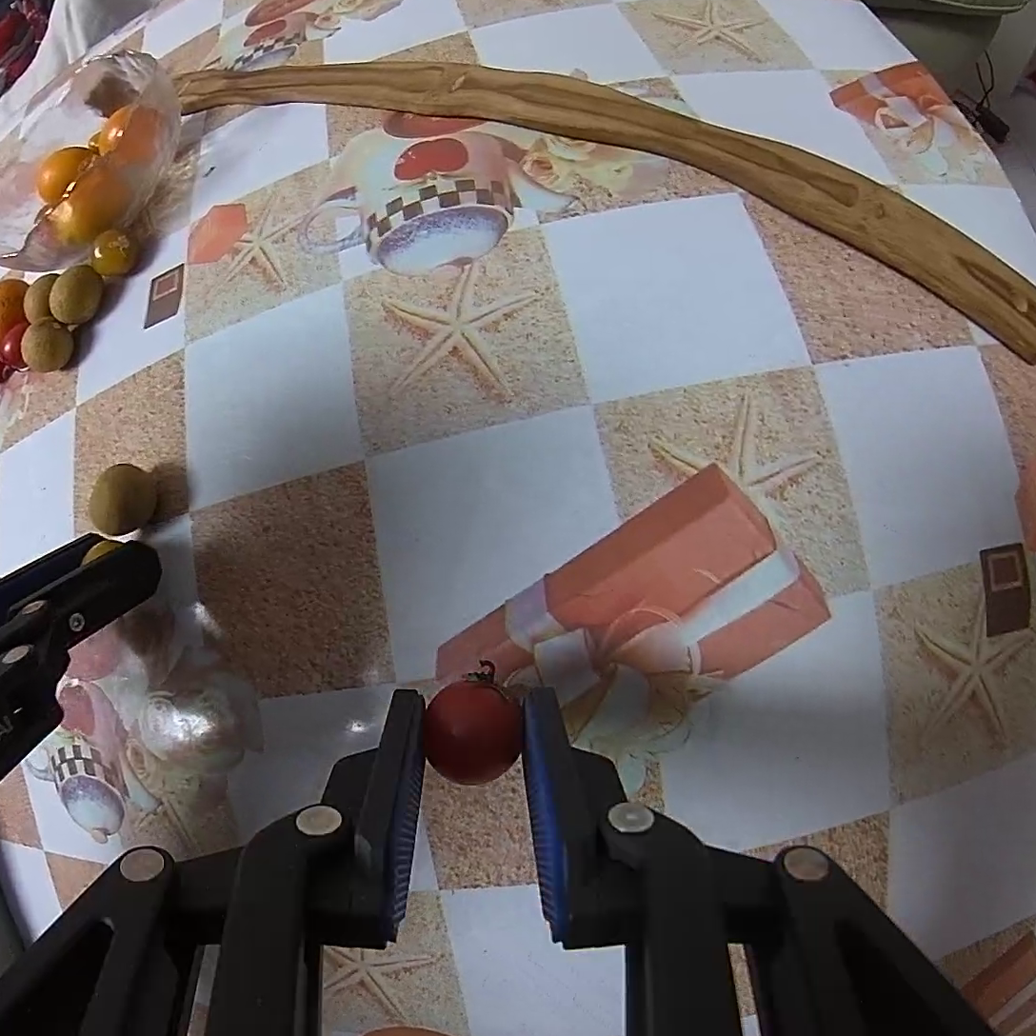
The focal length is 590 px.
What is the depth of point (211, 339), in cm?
18.5
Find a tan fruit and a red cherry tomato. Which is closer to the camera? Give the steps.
Tan fruit: pixel (121, 502), depth ≈ 16.7 cm
Red cherry tomato: pixel (475, 726), depth ≈ 10.7 cm
Compare the depths: 10.7 < 16.7
Closer: red cherry tomato
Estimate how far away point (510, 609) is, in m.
0.153
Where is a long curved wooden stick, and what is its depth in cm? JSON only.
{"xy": [819, 192], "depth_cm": 12.8}
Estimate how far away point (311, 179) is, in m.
0.182
